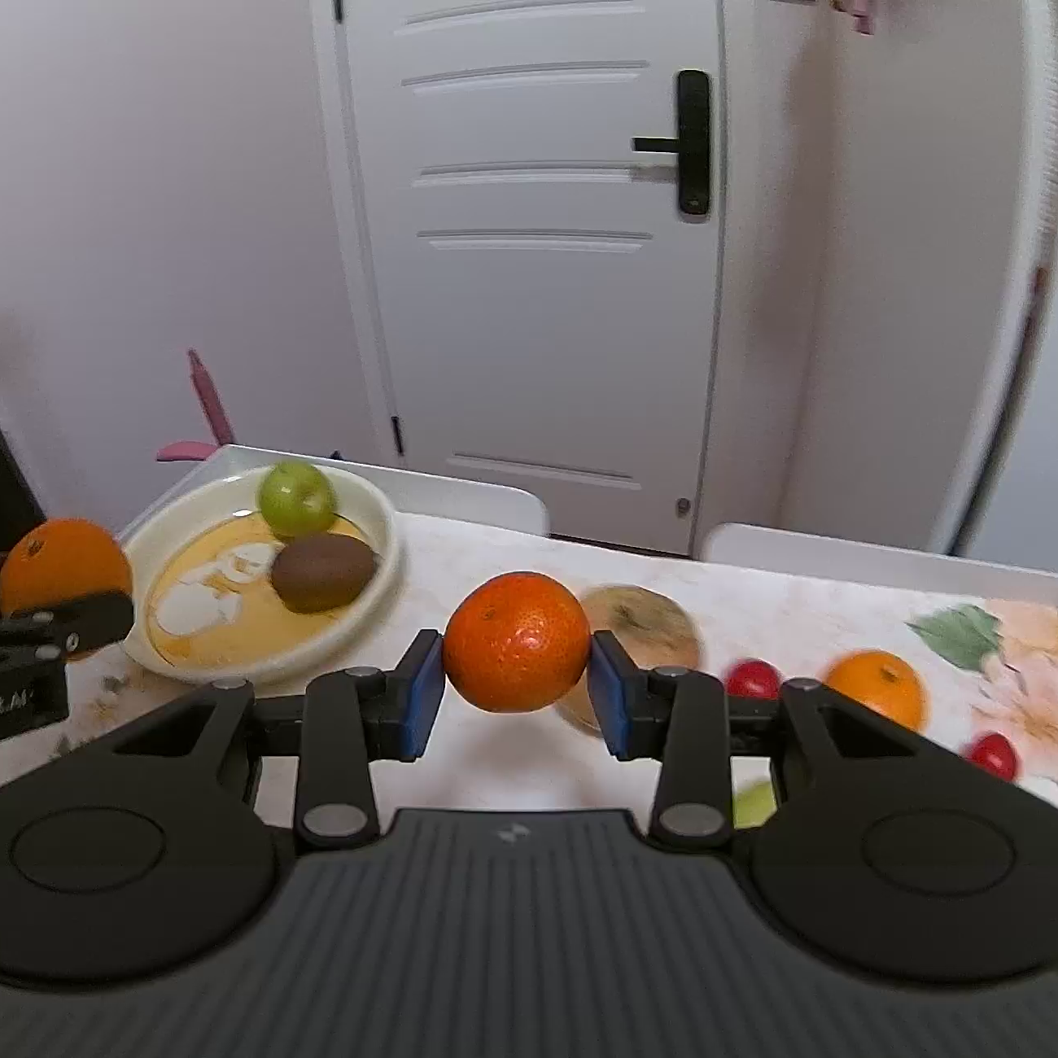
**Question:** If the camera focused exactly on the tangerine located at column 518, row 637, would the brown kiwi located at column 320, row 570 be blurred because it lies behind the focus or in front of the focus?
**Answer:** Behind the focus.

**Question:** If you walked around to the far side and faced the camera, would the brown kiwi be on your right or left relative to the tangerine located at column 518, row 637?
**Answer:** Right.

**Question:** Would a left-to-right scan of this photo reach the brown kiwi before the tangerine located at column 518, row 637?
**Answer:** Yes.

